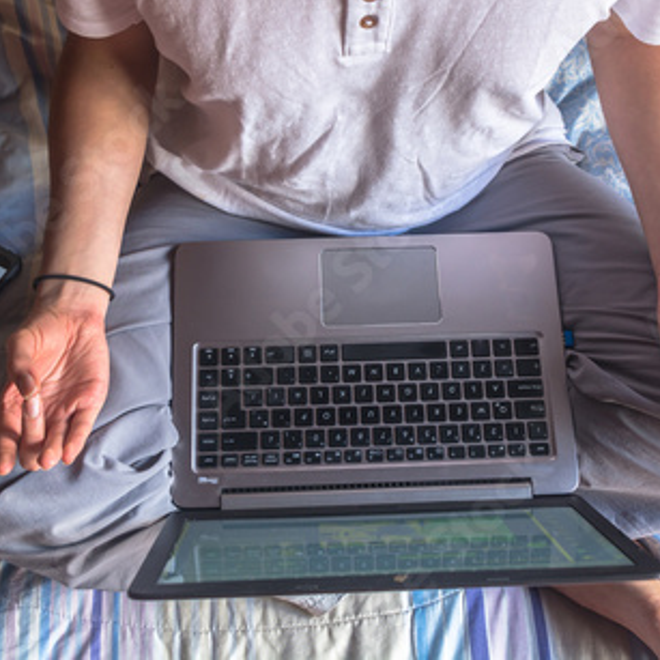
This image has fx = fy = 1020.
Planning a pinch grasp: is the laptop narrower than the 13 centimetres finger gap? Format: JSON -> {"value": false}
